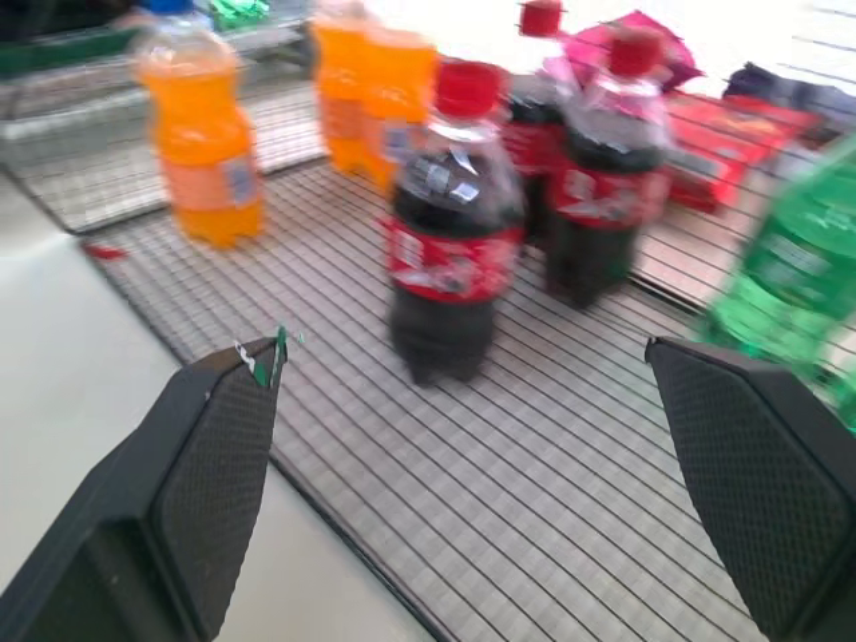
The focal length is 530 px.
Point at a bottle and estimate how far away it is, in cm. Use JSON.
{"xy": [456, 221], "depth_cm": 22.7}
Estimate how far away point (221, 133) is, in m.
0.324
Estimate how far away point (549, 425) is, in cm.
28.3
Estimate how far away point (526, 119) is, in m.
0.307
